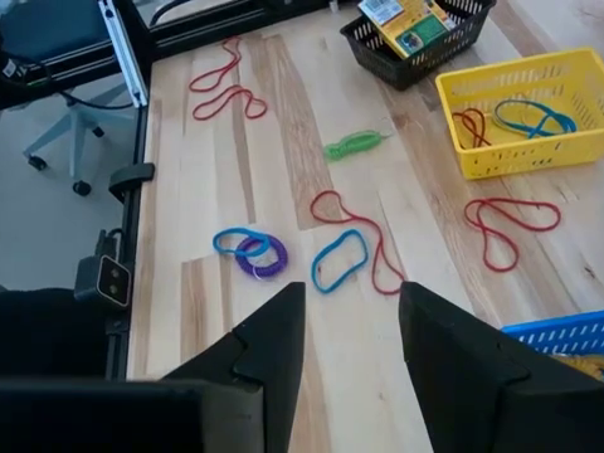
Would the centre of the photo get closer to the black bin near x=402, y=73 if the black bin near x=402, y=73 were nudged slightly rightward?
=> no
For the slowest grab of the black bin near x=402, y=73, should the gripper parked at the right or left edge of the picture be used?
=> left
